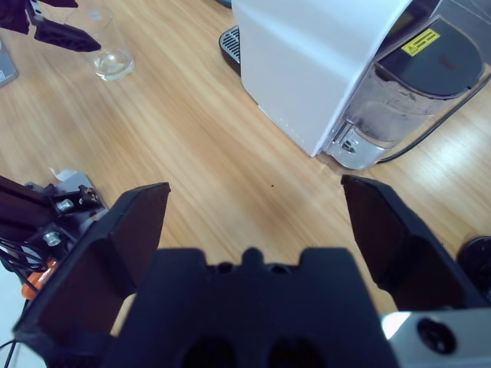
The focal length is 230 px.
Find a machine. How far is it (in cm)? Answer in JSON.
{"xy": [348, 76], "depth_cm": 20.8}
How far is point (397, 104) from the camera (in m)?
0.195
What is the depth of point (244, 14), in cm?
27.0
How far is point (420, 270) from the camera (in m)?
0.072
